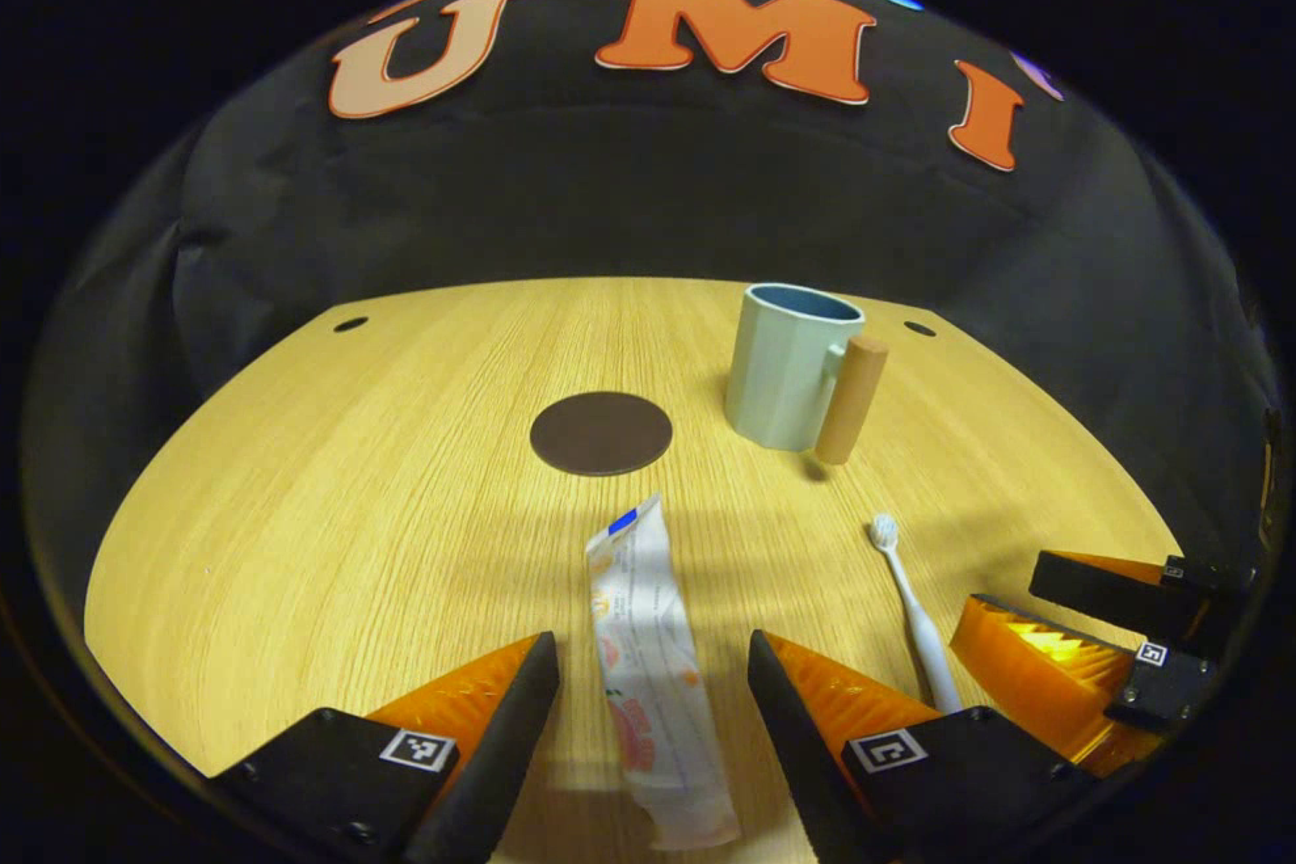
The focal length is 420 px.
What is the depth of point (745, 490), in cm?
24.7
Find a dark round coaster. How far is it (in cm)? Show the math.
Pixel: (601, 433)
Opposite edges: (530, 433), (672, 433)
Span in pixels = 672 − 530 = 142 px
Actual span ≈ 9.5 cm
Depth = focal length × actual span ÷ span in pixels = 420 × 9.5 ÷ 142 = 28.1 cm
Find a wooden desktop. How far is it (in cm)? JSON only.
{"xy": [337, 510], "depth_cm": 20.9}
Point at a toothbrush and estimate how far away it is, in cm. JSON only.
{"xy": [912, 608], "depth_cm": 17.5}
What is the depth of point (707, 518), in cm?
23.0
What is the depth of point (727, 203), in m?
0.404
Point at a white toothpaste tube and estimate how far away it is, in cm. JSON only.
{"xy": [652, 667], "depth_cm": 14.9}
